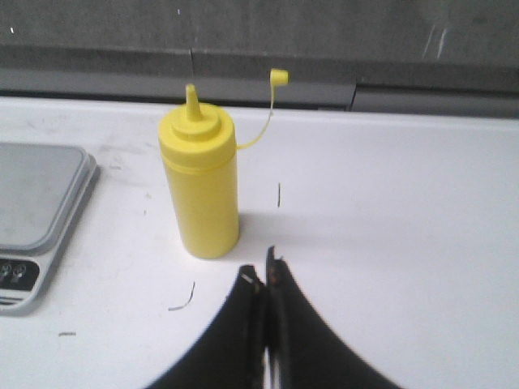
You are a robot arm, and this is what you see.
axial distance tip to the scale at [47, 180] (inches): 12.2
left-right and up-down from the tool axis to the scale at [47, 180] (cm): 23.2 to the left; 7.7 down
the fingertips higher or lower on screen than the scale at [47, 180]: lower
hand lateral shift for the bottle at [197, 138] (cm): 4.9 to the left
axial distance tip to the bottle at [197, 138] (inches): 7.6
